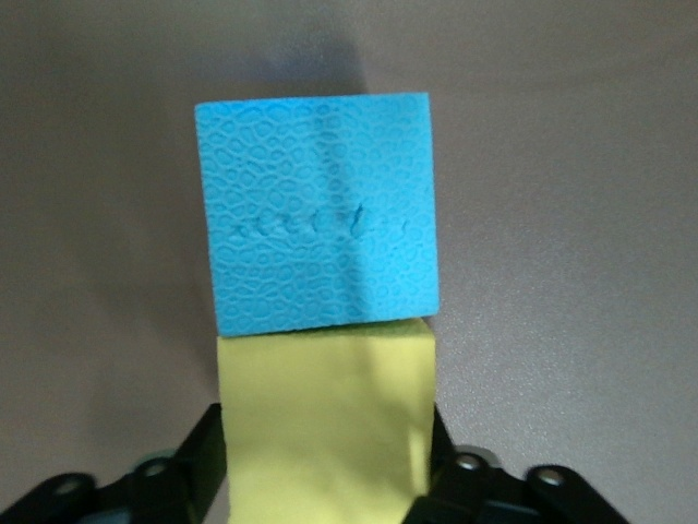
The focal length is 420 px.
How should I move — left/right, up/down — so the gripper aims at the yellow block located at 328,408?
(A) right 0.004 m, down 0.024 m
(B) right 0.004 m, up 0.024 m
B
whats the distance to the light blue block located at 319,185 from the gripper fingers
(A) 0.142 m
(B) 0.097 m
B
